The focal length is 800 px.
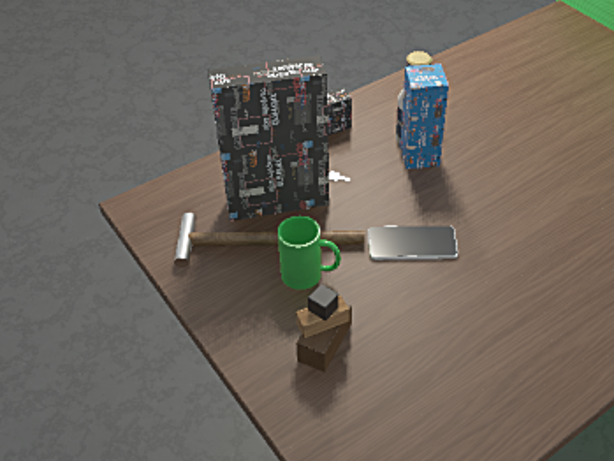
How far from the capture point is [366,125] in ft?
5.581

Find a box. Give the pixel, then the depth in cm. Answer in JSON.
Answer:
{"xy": [273, 136], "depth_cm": 139.0}

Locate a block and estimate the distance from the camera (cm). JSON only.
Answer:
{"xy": [317, 322], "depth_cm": 125.3}

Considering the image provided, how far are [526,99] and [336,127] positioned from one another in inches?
17.47

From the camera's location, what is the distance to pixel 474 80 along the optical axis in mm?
1803

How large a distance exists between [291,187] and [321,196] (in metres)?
0.066

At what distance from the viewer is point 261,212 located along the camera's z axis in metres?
1.517

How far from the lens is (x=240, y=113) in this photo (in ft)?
4.396

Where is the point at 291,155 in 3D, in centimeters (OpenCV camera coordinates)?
(-2.8, -13.4, 143.0)

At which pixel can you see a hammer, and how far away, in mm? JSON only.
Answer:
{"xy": [243, 238], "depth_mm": 1458}

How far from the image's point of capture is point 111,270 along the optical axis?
8.763 feet

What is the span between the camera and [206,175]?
161.0 cm

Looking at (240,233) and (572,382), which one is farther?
(240,233)

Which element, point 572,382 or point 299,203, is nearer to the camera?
point 572,382

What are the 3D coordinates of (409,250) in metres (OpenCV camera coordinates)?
(0.185, 0.037, 1.442)

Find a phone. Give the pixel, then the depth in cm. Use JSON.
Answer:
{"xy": [412, 243], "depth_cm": 145.3}

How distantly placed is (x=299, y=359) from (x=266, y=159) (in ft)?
1.192

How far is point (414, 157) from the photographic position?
158.2 cm

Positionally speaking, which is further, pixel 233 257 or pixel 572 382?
pixel 233 257

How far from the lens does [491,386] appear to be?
1.253m

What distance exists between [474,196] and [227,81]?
54.4 cm
